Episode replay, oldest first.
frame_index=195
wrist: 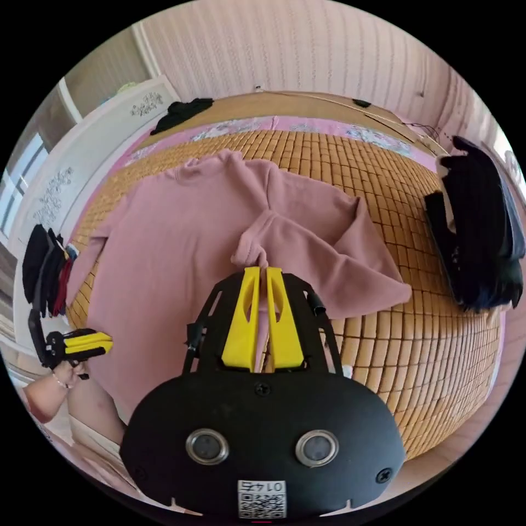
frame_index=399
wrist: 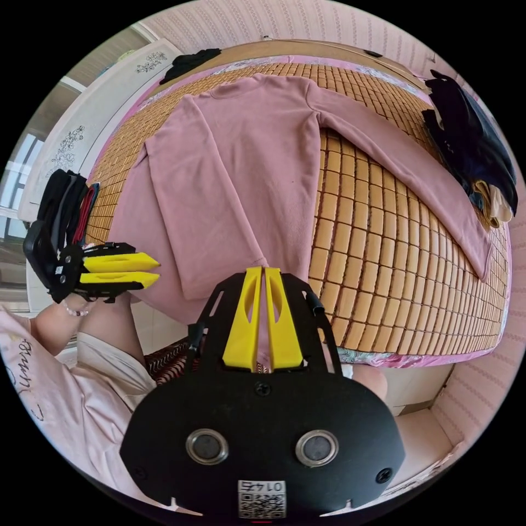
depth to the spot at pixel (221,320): 3.0 in
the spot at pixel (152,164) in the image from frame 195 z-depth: 18.0 in
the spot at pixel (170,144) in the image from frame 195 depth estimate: 20.2 in
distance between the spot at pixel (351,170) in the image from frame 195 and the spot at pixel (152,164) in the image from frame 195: 28.5 in
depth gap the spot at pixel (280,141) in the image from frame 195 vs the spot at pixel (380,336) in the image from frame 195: 7.6 in
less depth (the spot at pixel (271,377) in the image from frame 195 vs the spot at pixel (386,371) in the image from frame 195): The spot at pixel (271,377) in the image from frame 195
